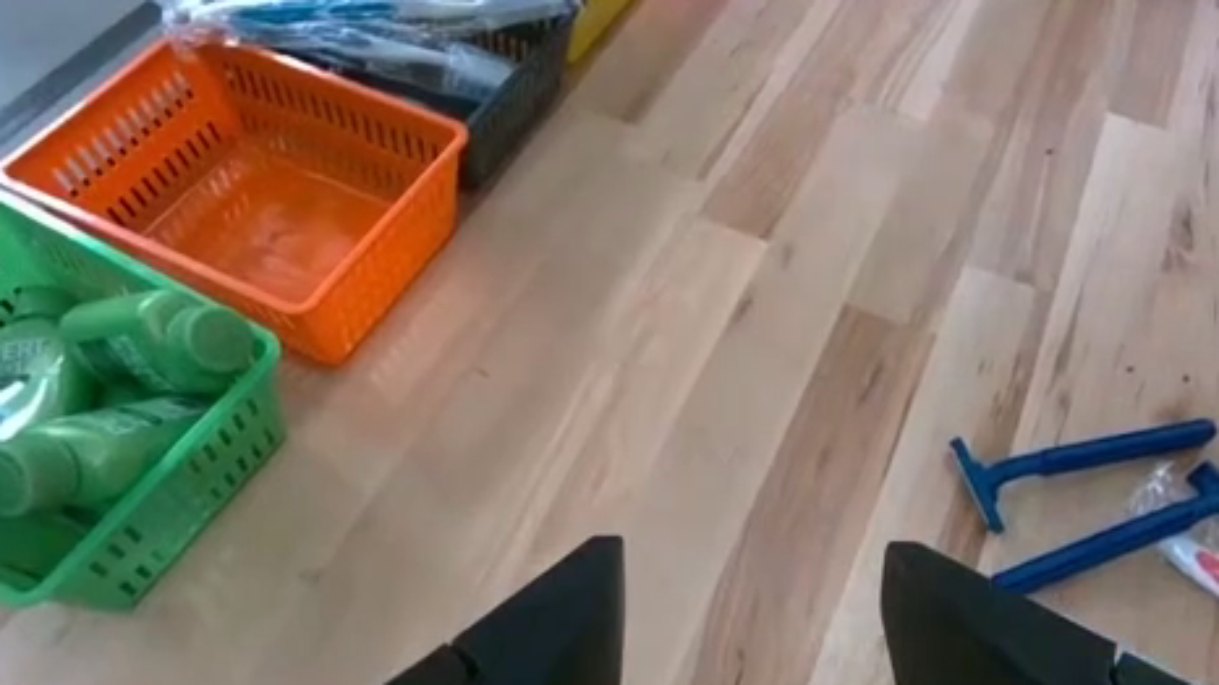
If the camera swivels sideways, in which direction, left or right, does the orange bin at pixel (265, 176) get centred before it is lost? Left
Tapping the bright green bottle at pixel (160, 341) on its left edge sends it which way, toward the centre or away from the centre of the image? Toward the centre
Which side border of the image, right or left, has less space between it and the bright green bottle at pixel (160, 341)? Left
